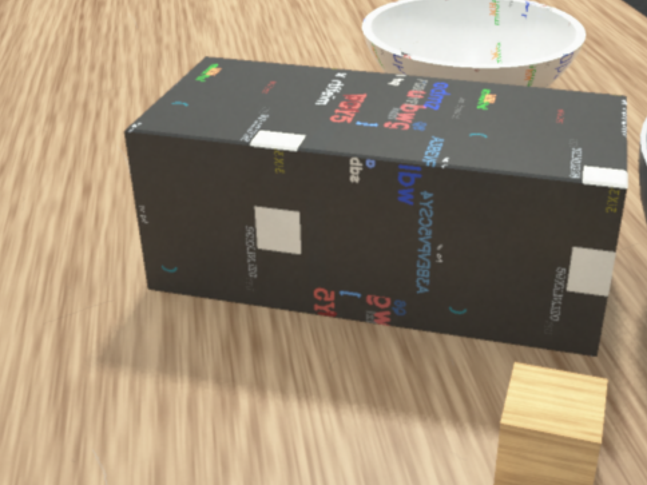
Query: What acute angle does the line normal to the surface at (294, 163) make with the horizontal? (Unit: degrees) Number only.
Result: 0
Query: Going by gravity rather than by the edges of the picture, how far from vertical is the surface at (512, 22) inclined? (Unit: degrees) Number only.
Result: 28
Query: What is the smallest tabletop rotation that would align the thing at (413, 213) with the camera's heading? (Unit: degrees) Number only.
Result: 73
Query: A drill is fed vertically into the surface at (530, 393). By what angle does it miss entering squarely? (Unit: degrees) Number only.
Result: 0
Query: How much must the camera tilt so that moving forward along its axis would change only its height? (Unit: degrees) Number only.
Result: 58
